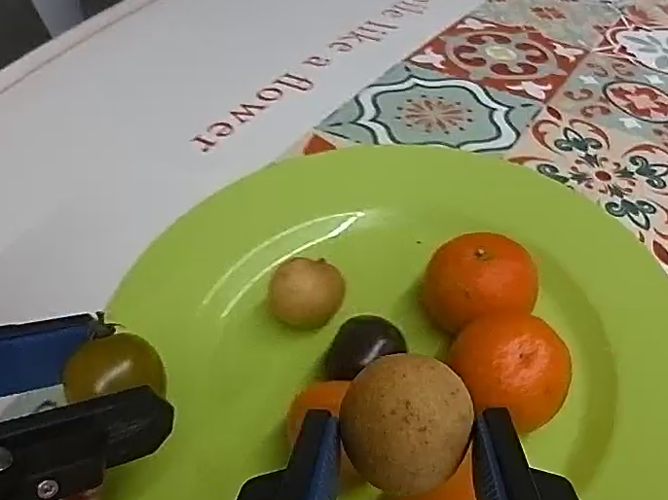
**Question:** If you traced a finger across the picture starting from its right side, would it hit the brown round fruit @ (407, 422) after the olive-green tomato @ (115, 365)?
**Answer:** no

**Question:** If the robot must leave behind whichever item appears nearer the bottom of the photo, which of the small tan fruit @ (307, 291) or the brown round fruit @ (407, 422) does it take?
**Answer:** the small tan fruit

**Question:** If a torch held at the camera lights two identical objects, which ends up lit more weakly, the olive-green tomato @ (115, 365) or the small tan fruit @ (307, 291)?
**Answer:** the small tan fruit

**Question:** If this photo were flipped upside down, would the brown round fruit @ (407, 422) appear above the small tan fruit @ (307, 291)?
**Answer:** yes

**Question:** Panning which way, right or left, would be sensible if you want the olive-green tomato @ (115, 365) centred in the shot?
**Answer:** left

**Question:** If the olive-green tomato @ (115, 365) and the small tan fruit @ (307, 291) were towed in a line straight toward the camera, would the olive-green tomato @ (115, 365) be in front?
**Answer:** yes

